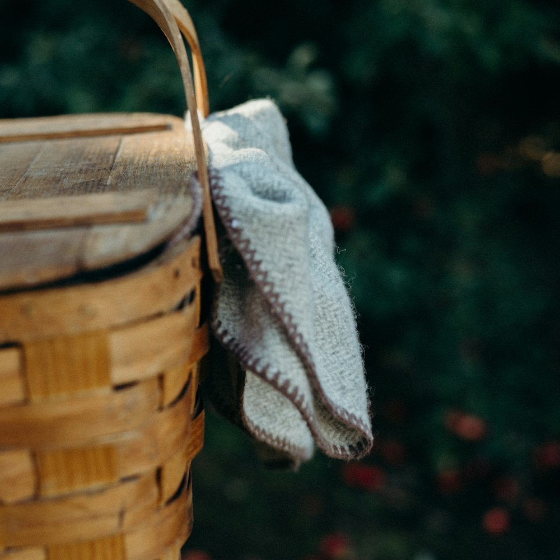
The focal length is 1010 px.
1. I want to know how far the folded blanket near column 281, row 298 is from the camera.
66.2 cm
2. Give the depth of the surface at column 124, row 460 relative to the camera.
62.9 cm
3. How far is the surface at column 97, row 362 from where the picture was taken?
59.7 cm
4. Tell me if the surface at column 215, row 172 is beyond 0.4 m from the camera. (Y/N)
Y
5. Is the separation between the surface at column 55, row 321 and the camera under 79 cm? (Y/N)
Y
